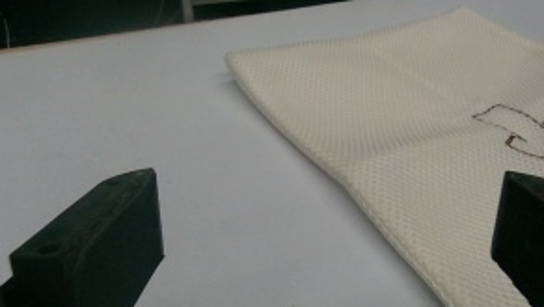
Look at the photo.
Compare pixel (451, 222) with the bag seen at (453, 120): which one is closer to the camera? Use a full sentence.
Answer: Comparing pixel (451, 222) and the bag seen at (453, 120), the smaller distance from the camera belongs to pixel (451, 222).
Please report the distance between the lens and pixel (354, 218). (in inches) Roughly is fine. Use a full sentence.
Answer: In this image, the depth of pixel (354, 218) is roughly 9 inches.
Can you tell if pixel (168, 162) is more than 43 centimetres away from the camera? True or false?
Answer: false
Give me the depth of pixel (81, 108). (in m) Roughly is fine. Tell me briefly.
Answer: Pixel (81, 108) has a depth from the camera of 0.31 metres.
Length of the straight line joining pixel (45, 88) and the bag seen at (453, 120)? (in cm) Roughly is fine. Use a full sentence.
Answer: Going straight from pixel (45, 88) to the bag seen at (453, 120) covers 32 centimetres.
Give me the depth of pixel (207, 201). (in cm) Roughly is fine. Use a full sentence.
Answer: From the viewpoint of this photo, pixel (207, 201) is 24 centimetres away.
